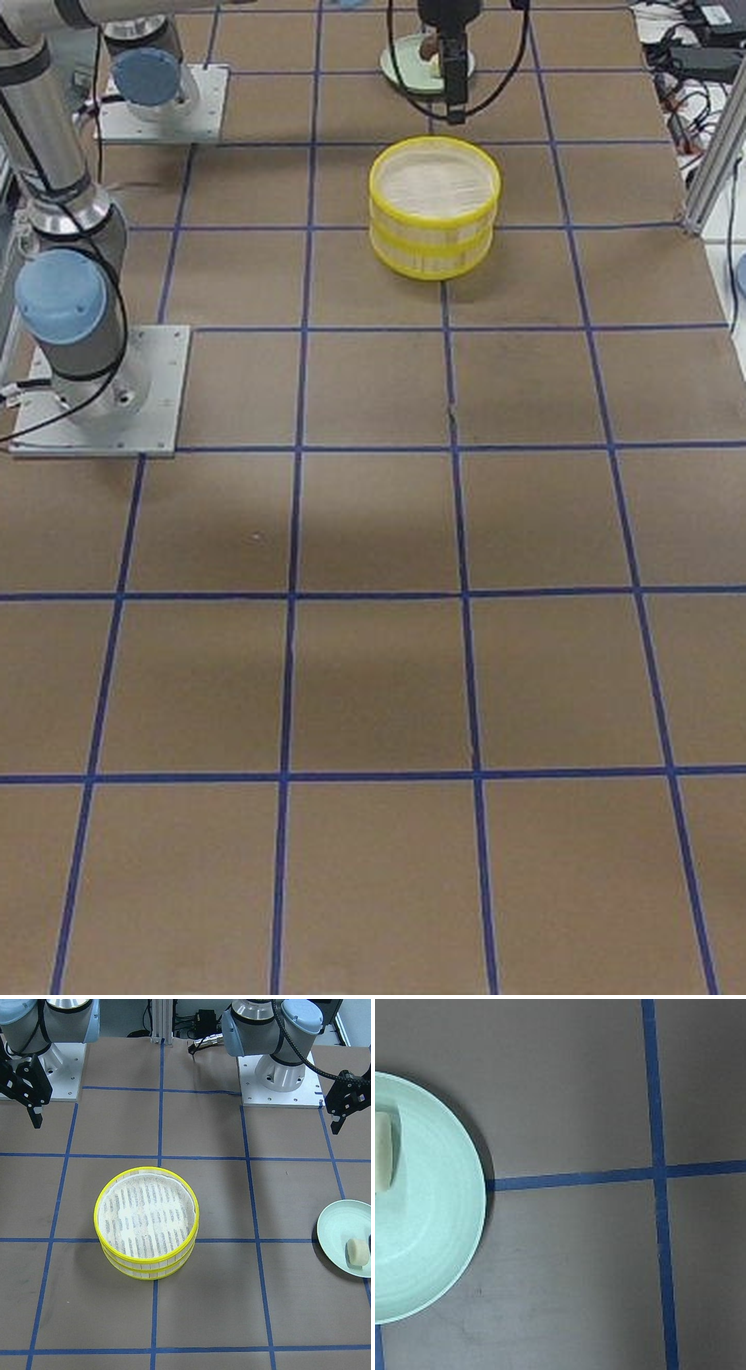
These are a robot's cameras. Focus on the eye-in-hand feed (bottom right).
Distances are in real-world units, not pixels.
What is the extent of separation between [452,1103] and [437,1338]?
0.640 ft

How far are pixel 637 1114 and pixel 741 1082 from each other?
0.086 m

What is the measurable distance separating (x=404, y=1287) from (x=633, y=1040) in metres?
0.274

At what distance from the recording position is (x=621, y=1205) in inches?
20.07

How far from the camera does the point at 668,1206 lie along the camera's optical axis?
20.11 inches

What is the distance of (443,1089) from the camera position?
502 millimetres

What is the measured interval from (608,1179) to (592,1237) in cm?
4.9

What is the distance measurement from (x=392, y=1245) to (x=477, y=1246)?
0.071 meters

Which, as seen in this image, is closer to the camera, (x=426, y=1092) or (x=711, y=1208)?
(x=426, y=1092)

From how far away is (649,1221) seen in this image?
20.12 inches

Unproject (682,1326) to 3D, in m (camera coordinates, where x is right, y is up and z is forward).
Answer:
(0.099, -0.116, 0.516)

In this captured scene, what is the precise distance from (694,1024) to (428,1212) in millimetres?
263

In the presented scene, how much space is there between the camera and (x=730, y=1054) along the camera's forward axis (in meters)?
0.505

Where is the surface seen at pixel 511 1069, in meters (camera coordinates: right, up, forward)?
(-0.040, 0.093, 0.502)

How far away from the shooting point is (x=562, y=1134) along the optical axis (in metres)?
0.506

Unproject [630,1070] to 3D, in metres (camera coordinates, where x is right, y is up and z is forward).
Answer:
(0.057, 0.092, 0.504)

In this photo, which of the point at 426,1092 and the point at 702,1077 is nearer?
the point at 426,1092

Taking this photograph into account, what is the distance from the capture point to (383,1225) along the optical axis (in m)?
0.503

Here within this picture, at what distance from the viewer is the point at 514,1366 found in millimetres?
515

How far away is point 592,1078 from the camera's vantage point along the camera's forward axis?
50.4cm
